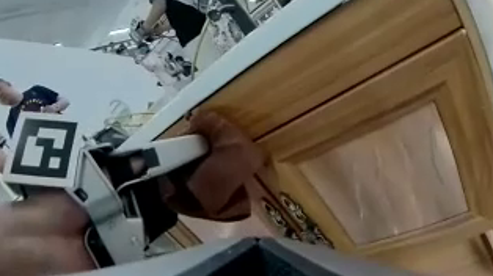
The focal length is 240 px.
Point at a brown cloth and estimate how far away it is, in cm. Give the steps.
Pixel: (211, 192)
Edges: (194, 217), (238, 127)
Size in the image = sqrt((238 - 194)^2 + (217 - 127)^2) = 100 px
Physical size: about 11.2 cm
Depth = focal length * physical size / size in the image = 240 * 11.2 / 100 = 26.9 cm
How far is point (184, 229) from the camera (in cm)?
43.4
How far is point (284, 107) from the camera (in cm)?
25.1
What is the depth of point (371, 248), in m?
0.321
